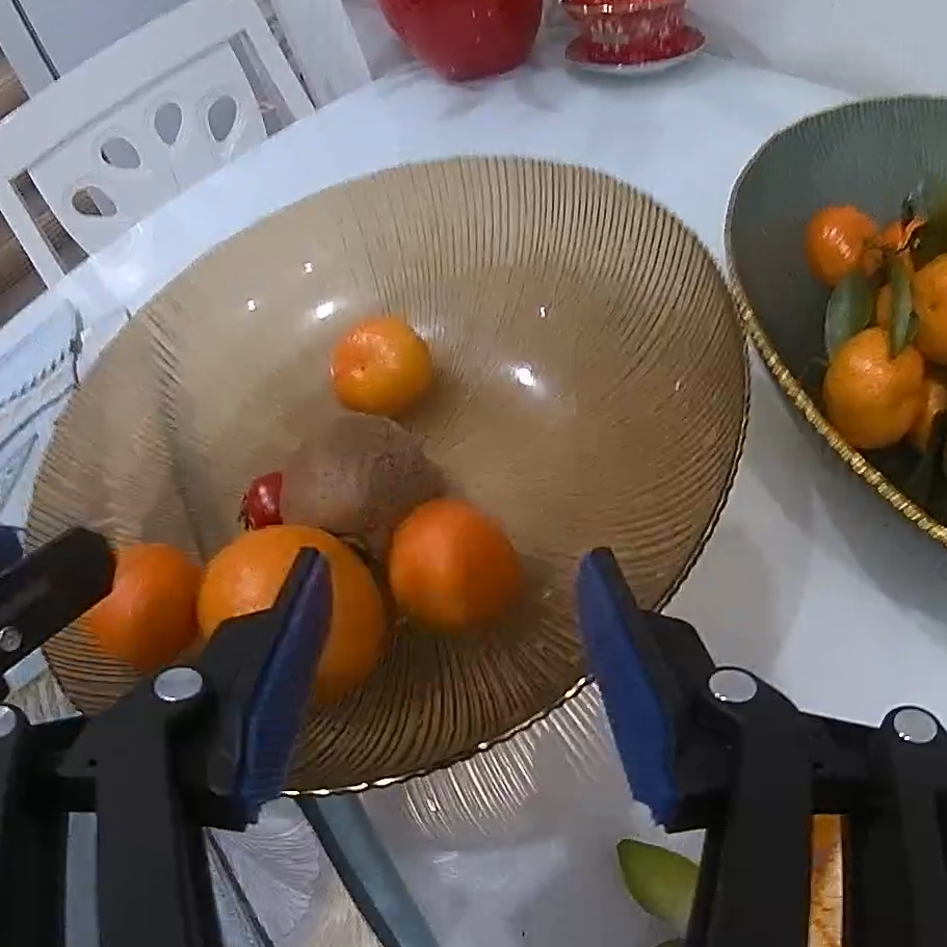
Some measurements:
An arm moving in from the image's right side grabs the first object it reaches horizontally. Which is it, the tomato seen at [261, 504] or the tangerine seen at [451, 570]?
(A) the tangerine
(B) the tomato
-> A
When the tangerine seen at [451, 570] and the tomato seen at [261, 504] are slid together sideways, which edge of the tangerine seen at [451, 570] makes contact, right or left?
(A) right
(B) left
-> B
